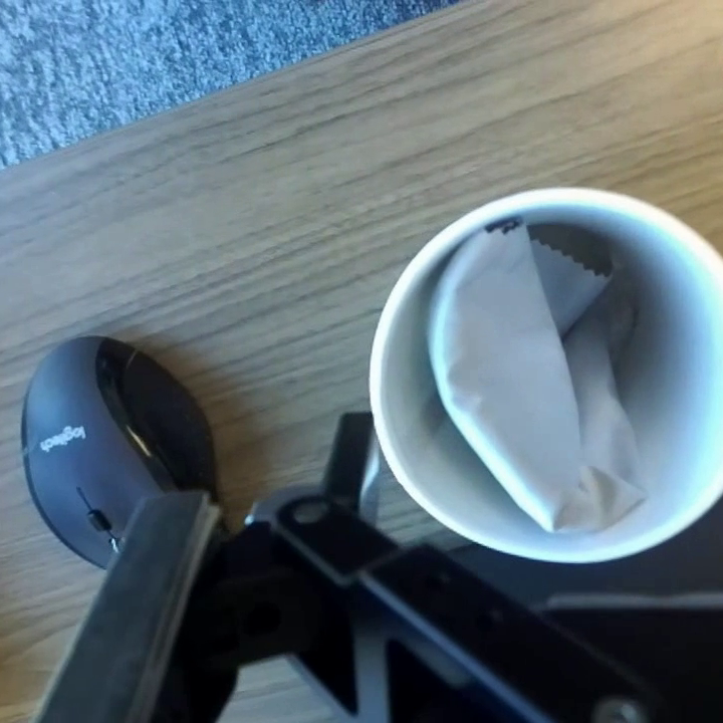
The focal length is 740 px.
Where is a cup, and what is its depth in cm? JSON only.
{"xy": [693, 359], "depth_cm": 19.7}
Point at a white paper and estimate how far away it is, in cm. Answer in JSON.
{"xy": [523, 380], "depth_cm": 18.5}
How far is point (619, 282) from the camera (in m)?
0.248
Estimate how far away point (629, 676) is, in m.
0.074
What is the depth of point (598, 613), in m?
0.094
